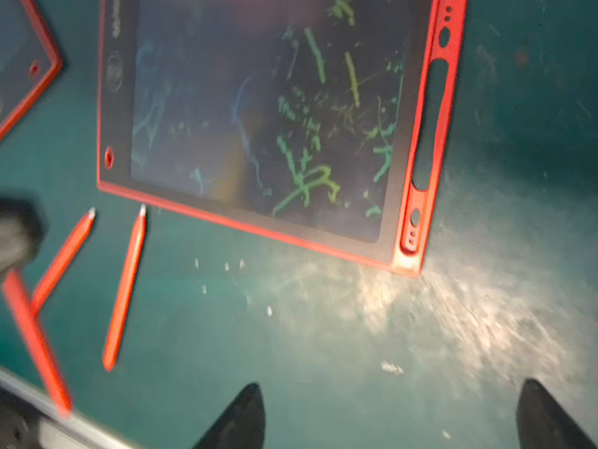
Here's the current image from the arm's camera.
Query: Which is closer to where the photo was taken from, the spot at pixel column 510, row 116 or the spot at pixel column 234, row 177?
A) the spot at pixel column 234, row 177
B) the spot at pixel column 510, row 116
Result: B)
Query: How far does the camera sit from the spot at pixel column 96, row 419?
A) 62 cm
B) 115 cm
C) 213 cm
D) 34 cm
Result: D)
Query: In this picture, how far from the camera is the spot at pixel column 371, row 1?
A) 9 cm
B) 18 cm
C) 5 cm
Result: B)
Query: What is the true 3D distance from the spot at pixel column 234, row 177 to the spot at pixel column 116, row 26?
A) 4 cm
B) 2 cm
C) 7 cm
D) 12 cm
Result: D)
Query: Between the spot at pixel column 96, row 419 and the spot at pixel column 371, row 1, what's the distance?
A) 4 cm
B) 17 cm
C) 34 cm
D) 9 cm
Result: C)
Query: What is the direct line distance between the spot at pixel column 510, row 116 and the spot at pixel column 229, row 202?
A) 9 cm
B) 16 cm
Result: B)
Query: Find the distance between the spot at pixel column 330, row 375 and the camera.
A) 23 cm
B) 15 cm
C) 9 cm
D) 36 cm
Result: A)
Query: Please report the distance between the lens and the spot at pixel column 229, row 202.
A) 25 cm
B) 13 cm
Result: A)
